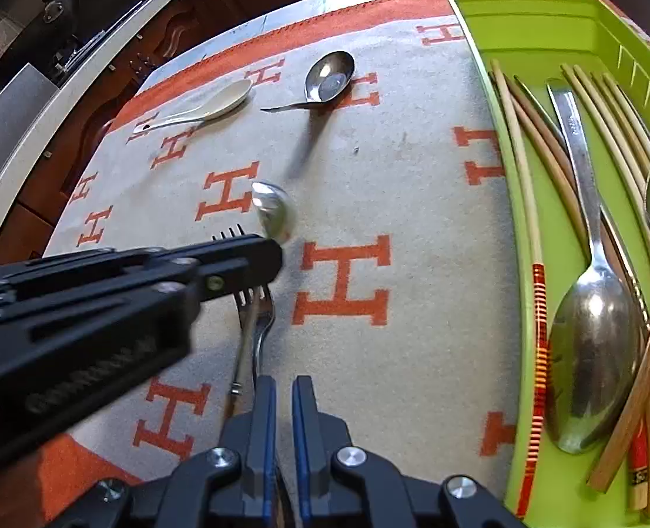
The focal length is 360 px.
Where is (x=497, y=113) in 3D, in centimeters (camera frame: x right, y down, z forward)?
(6.9, -5.9, 12.0)

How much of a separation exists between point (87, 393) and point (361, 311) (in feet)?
0.389

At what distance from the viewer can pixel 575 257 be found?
12.7 cm

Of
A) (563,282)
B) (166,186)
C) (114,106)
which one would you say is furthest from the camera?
(114,106)

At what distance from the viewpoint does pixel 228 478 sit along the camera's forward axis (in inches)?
2.71

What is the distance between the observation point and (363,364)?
144 mm

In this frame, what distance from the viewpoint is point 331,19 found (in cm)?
32.4

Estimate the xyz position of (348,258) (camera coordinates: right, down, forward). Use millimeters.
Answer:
(11, -3, 172)

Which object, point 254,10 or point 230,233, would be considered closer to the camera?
point 230,233

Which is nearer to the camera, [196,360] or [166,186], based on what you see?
[196,360]

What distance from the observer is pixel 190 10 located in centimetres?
74.3

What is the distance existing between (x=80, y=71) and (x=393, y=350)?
2.149 ft

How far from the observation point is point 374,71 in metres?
0.242

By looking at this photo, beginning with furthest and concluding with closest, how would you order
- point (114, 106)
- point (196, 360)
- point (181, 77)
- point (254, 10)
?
point (254, 10) → point (114, 106) → point (181, 77) → point (196, 360)

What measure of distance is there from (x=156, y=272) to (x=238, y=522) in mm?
70

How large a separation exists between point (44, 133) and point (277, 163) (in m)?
0.447

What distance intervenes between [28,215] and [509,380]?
581 mm

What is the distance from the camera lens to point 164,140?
322 mm

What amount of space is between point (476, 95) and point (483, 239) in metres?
0.107

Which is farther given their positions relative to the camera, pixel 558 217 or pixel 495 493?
pixel 558 217

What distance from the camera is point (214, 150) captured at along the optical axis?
0.269m

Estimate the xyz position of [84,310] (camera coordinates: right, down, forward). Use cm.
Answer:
(-5.2, 0.9, 6.6)

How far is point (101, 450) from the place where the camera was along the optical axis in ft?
0.559
